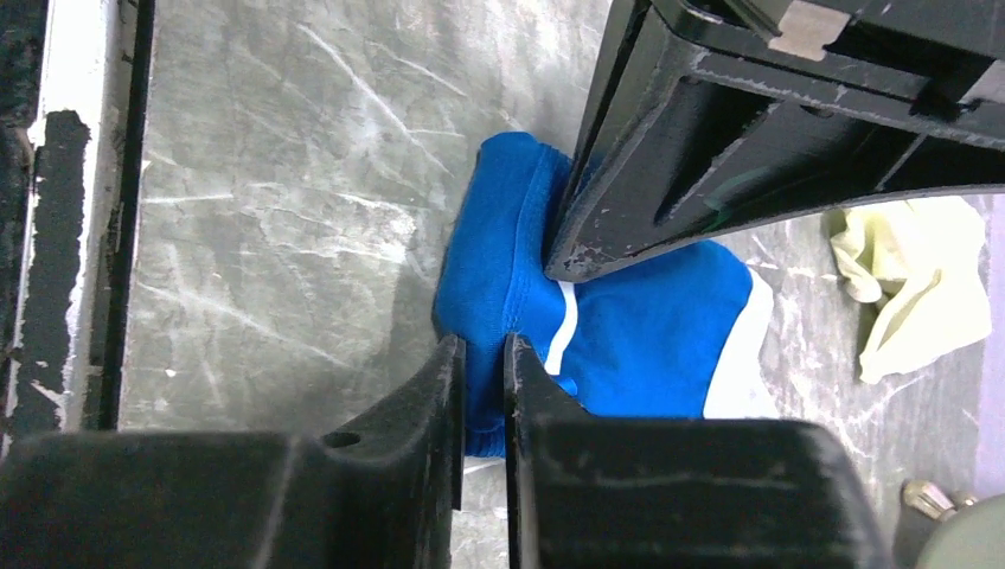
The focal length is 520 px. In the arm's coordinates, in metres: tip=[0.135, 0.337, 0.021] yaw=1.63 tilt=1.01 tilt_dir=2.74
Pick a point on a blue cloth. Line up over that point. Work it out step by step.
Blue cloth: at (660, 308)
Where the gripper would land: (491, 346)
Offset right in the image ≈ 0.076 m
Offset up in the image ≈ 0.008 m
Image right, in the arm's axes = (cos(yaw), sin(yaw)) = (cos(1.63), sin(1.63)) = (-0.059, 0.998)
Image up, in the arm's axes = (-sin(yaw), cos(yaw)) = (-0.998, -0.059)
Move = offset right × image right + offset up × image up = 0.076 × (-0.059, 0.998) + 0.008 × (-0.998, -0.059) = (-0.012, 0.075) m
Target = tip + move = (0.135, 0.337) + (-0.012, 0.075) = (0.123, 0.412) m
Length of the move = √((-0.012)² + 0.075²) = 0.076 m
Lined up before the move (within 0.02 m)? 0.076 ≥ 0.02, so no
